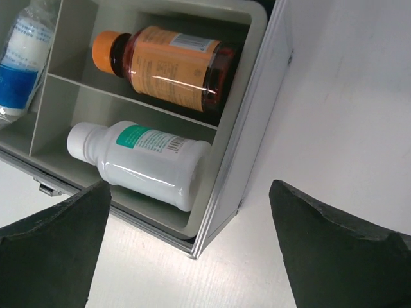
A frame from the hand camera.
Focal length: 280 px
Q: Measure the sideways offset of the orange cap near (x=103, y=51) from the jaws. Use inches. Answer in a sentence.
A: In the left-right direction, the orange cap near (x=103, y=51) is displaced from the claw by 2.2 in left.
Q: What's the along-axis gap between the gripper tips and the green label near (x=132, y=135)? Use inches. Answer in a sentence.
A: Depth-wise, along the approach, the green label near (x=132, y=135) lies in front of the fingers by 1.6 in.
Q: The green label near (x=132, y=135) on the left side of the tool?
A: yep
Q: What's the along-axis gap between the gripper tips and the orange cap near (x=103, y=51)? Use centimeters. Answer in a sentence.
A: In the pointing direction, the distance still to close between the jaws and the orange cap near (x=103, y=51) is 8.8 cm.
